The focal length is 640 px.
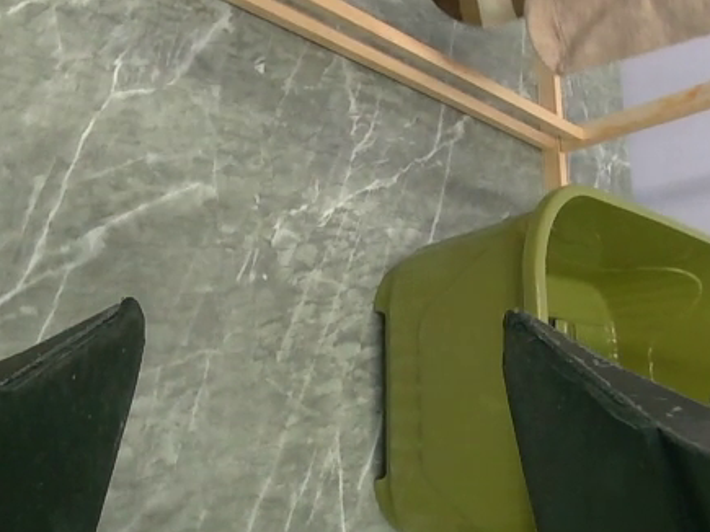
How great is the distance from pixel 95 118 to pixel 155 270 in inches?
3.96

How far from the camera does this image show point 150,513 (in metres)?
0.377

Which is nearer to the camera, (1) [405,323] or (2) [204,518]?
(2) [204,518]

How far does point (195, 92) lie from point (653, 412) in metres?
0.406

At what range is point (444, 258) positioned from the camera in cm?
46.0

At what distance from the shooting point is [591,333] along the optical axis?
69.2cm

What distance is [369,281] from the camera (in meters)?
0.522

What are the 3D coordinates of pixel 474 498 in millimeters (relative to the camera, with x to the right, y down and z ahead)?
(75, 146, 407)

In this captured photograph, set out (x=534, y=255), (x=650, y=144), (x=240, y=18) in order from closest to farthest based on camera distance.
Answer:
1. (x=534, y=255)
2. (x=240, y=18)
3. (x=650, y=144)

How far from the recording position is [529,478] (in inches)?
5.09

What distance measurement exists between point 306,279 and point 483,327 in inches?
5.50

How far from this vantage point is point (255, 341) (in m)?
0.441

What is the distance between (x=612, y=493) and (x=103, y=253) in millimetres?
348

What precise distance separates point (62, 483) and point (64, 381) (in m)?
0.017

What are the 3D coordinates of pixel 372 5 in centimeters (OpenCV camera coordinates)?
(1.6, -23.8, 57.4)

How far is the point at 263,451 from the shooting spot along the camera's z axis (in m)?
0.433

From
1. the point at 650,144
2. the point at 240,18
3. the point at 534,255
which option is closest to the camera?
the point at 534,255

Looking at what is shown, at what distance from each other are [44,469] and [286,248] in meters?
0.371

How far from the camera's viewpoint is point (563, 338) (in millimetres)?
123

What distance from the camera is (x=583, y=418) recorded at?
0.099m

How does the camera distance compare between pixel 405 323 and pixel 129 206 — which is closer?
pixel 129 206

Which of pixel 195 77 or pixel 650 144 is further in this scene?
pixel 650 144

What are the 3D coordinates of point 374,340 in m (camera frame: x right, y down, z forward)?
(0.016, 0.059, 0.515)
